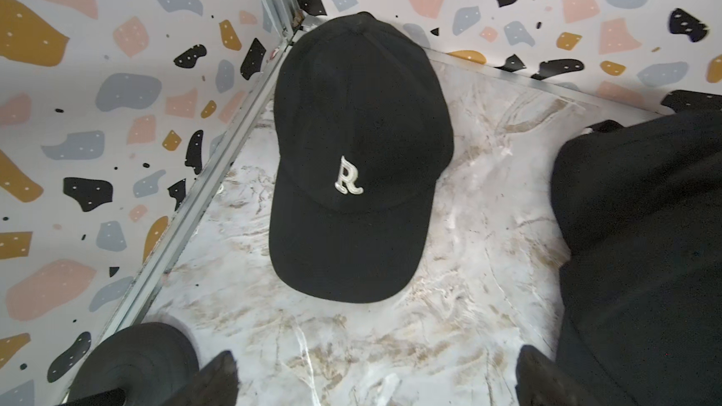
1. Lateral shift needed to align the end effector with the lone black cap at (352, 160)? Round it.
0.02 m to the left
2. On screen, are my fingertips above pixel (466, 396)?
yes
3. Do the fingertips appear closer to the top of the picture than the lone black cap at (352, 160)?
no
